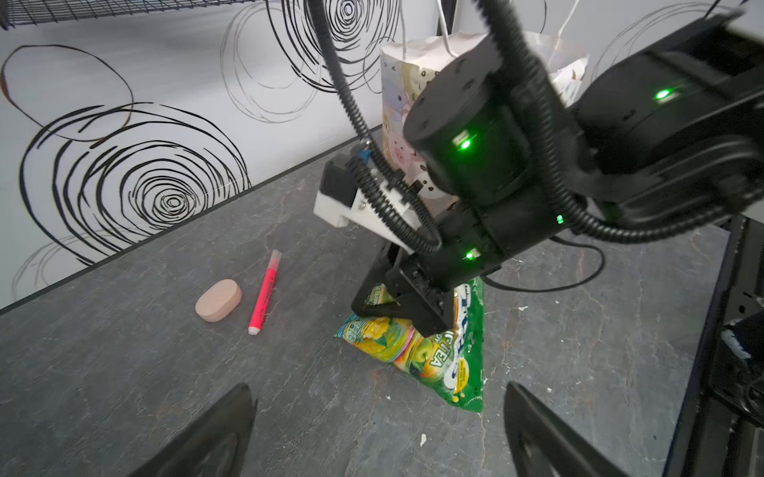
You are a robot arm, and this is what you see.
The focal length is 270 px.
Is the pink oval bar lost if only the left half of the frame is kept?
no
To drag the pink oval bar away from the centre of the photo, which way should it be pulled, right or left?
left
